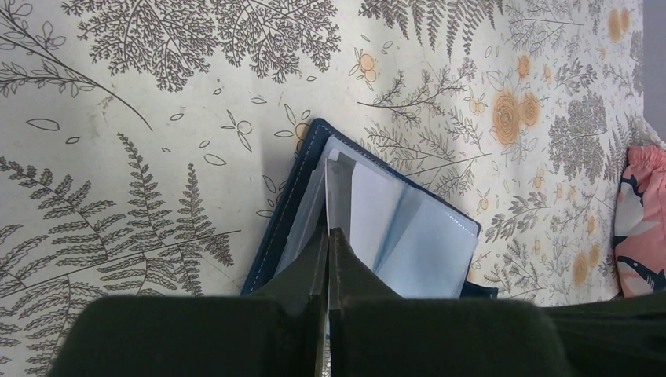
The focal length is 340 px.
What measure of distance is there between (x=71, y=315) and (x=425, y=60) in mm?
231

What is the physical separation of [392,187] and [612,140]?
15.31 inches

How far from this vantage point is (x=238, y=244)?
0.16 meters

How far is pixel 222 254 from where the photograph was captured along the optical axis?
15.4 centimetres

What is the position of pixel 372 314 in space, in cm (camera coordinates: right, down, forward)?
(0.4, 1.2, 3.2)

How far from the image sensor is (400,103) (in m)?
0.21

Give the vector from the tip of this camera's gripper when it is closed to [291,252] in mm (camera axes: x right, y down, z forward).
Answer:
(-20, 12, 22)

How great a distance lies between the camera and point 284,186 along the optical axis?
0.17 meters

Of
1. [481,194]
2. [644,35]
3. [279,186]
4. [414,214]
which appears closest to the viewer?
[279,186]

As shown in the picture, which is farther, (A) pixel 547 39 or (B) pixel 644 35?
(B) pixel 644 35

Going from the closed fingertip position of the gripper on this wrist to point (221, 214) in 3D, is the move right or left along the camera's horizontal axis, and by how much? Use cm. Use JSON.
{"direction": "left", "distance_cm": 4.9}

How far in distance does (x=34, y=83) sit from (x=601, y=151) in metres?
0.52

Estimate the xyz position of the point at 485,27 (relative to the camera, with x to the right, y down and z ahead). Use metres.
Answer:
(0.119, -0.130, 0.264)

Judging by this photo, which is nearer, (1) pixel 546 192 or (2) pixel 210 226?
(2) pixel 210 226

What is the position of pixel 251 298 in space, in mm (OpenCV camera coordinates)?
(-8, 11, 34)

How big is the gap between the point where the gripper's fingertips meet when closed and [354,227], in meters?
0.04

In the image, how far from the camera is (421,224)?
21.6cm

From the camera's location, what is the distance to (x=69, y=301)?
0.402 feet

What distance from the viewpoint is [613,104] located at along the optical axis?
0.42 meters

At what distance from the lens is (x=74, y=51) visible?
122 mm

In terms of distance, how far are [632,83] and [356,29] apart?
1.582 feet

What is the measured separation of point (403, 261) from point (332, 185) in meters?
0.07

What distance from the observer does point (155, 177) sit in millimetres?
138

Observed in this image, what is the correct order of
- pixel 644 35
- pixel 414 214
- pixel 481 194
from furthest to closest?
pixel 644 35
pixel 481 194
pixel 414 214

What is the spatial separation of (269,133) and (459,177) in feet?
0.50

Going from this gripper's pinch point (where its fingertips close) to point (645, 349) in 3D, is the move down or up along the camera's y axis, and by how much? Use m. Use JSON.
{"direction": "down", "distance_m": 0.044}

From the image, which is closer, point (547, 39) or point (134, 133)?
point (134, 133)
